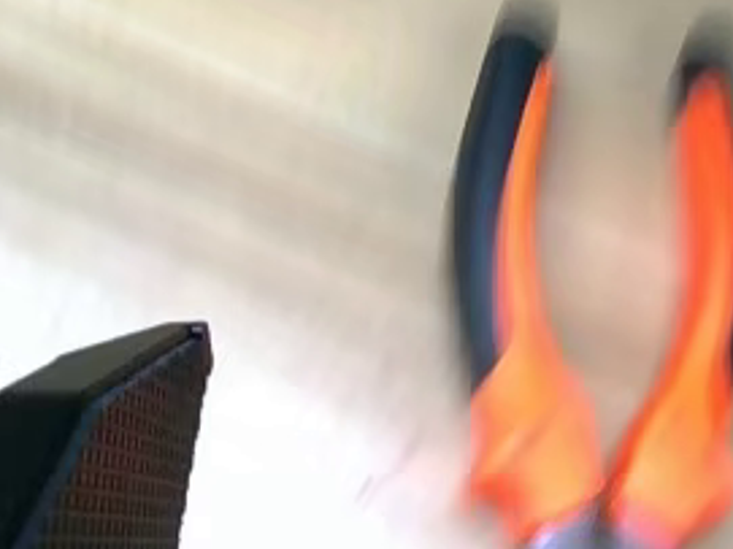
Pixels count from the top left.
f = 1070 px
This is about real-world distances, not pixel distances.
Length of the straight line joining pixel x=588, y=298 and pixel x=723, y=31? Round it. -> approximately 8 centimetres
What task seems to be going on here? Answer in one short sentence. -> The gripper seems to be moving near a pair of pliers, perhaps to pick them up or just after putting them down.
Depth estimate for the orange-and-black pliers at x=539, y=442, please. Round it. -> approximately 18 centimetres
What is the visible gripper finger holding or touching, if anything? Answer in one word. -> Nothing
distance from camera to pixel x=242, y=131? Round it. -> approximately 22 centimetres
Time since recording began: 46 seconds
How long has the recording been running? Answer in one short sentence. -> The recording has been running for 46 seconds.
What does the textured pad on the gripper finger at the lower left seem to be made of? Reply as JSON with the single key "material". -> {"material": "rubber or plastic"}
